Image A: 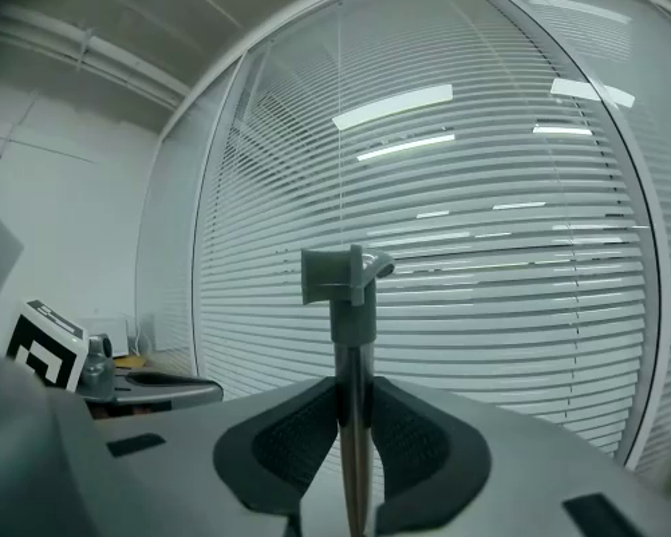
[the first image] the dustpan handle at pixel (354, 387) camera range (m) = 0.09
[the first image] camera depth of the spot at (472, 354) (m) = 0.22
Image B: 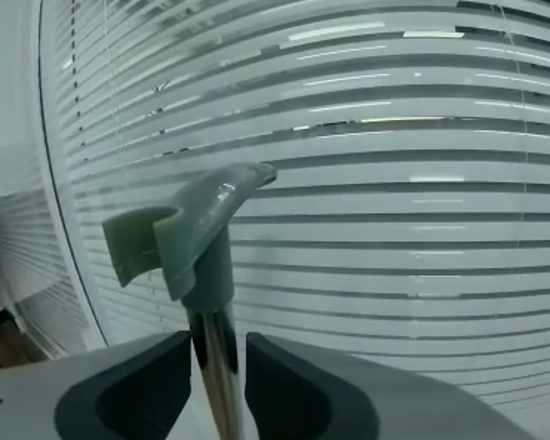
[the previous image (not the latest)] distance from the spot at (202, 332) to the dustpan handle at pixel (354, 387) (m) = 0.61
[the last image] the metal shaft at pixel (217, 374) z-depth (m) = 0.09
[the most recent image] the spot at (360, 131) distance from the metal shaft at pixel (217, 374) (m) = 0.17
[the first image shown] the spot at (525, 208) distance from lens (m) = 0.20
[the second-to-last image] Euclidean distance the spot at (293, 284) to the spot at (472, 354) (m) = 0.31
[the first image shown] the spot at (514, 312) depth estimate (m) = 0.20
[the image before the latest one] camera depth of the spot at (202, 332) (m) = 0.53
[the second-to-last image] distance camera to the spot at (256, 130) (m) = 0.51
